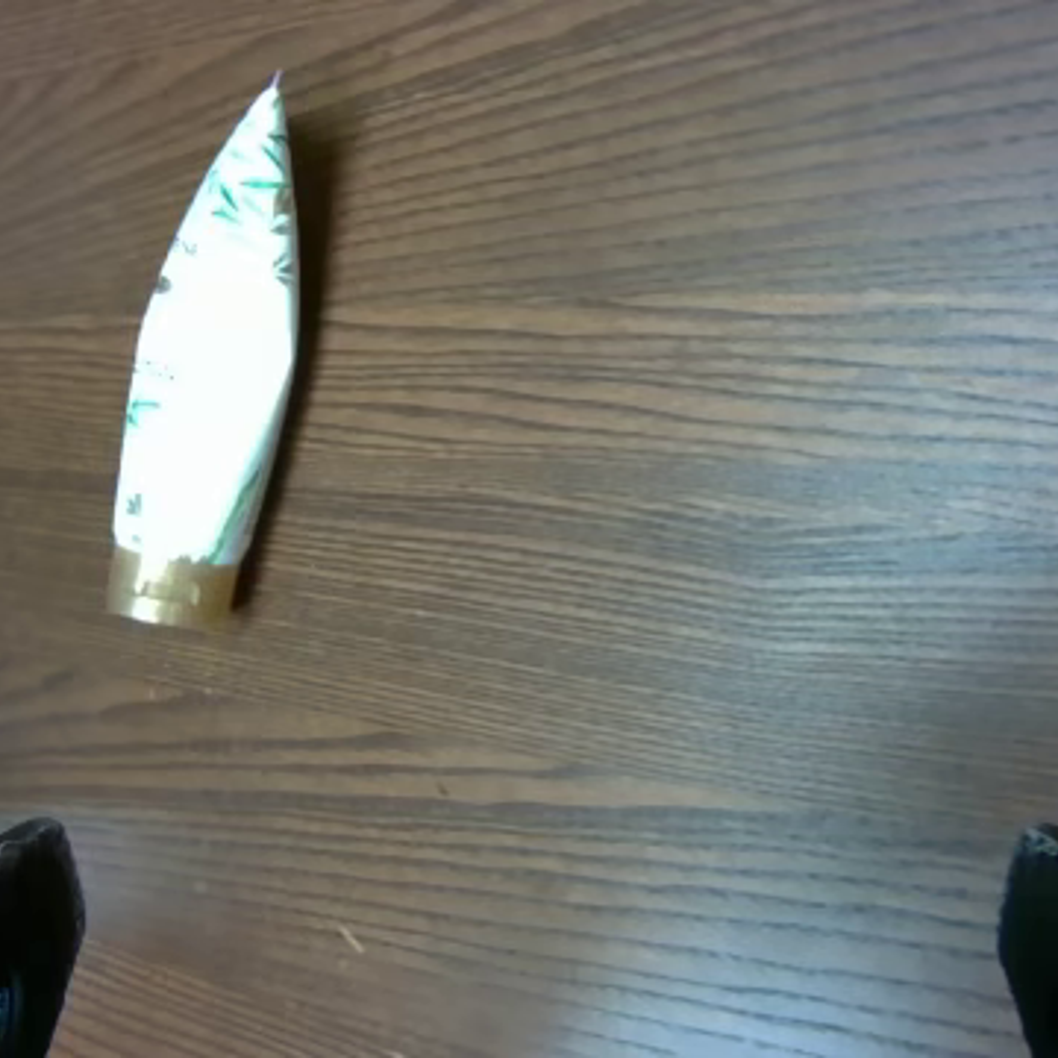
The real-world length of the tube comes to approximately 201 mm.
